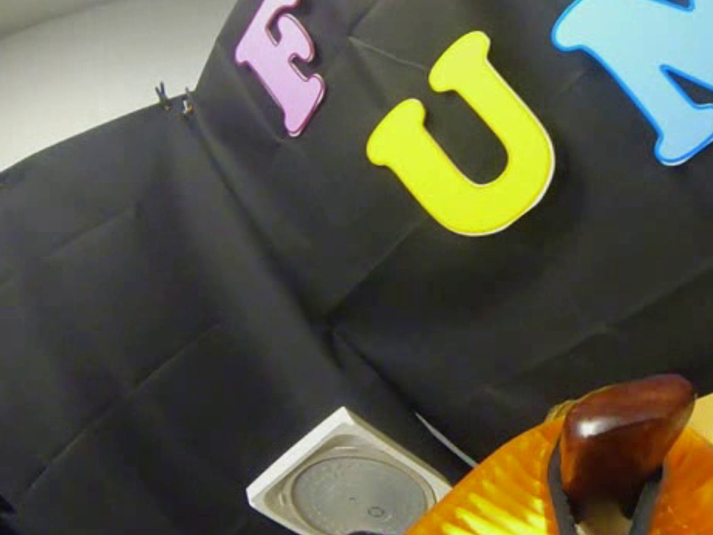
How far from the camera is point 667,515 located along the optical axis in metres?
0.08

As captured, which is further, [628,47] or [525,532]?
[628,47]

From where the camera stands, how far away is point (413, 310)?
39.70 inches

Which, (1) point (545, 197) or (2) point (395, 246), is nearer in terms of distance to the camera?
(1) point (545, 197)

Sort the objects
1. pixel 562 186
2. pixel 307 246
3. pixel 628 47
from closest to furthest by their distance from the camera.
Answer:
pixel 628 47, pixel 562 186, pixel 307 246

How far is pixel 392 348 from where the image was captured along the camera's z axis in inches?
42.06

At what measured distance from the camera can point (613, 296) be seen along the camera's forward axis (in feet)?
2.36

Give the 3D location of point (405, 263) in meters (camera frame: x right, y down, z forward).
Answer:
(0.097, -0.009, 0.973)

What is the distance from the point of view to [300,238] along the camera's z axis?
1.11m

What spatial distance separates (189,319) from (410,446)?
64.5 centimetres

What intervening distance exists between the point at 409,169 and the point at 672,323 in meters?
0.54

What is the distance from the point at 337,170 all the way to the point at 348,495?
2.222 feet

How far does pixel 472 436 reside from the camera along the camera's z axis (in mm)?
1053

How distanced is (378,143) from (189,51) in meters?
2.05

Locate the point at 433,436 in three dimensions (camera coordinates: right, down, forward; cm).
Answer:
(14.1, 43.5, 108.9)

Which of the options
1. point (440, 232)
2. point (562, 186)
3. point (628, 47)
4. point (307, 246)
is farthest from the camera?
point (307, 246)

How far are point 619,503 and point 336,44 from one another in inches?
38.92

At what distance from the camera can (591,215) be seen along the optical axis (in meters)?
0.69

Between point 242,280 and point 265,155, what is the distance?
317 millimetres

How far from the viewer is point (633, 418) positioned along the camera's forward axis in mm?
82

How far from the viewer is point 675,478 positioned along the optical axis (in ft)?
0.28

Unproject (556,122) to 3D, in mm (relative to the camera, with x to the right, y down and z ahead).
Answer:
(285, -243, 665)
